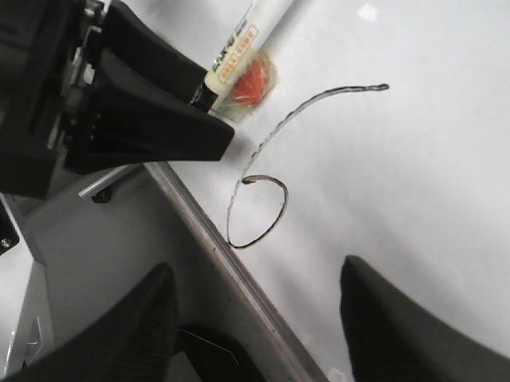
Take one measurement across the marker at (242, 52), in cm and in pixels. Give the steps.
True size ≈ 1.5 cm
Edges: (227, 42), (252, 59)
Size in the image = √((252 − 227)² + (59 − 42)²) = 30 px
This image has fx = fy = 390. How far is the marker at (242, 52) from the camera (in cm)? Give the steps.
Depth = focal length × true size / size in the image = 390 × 1.5 / 30 = 19.5 cm
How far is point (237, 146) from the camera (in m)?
0.24
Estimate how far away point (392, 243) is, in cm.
18.6
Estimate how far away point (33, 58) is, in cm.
14.3
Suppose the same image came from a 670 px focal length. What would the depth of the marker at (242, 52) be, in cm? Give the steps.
Depth = focal length × true size / size in the image = 670 × 1.5 / 30 = 33.5 cm
